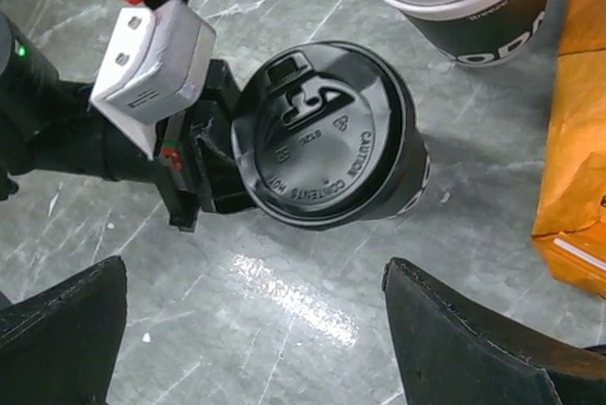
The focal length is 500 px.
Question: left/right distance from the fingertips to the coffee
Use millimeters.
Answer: right by 27

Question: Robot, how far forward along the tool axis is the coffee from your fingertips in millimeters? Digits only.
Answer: 72

